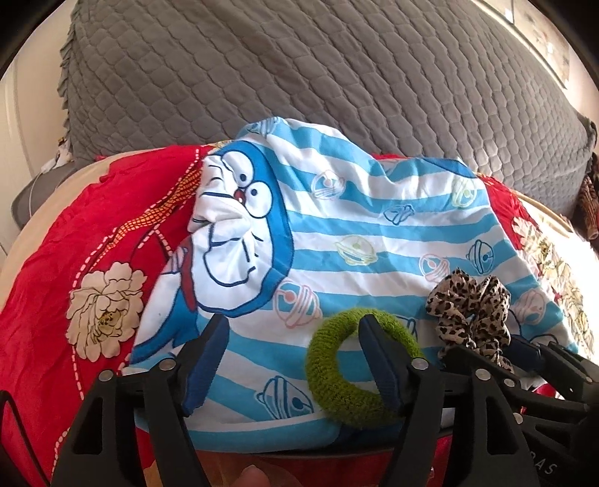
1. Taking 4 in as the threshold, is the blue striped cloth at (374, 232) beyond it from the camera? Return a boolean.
true
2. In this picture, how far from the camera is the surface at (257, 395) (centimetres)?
About 10.3 cm.
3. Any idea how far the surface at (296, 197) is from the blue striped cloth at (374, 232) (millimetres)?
I get 84 mm.
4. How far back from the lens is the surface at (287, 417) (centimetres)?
I'd say 9.5 cm.
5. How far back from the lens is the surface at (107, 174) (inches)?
Depth: 10.2 in.
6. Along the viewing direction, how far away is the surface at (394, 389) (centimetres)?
Close to 6.5 cm.
